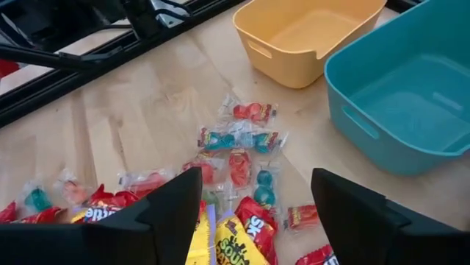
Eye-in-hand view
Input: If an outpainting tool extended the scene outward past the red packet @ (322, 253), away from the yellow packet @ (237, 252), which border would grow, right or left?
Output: right
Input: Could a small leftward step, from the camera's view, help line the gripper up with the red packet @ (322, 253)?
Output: no
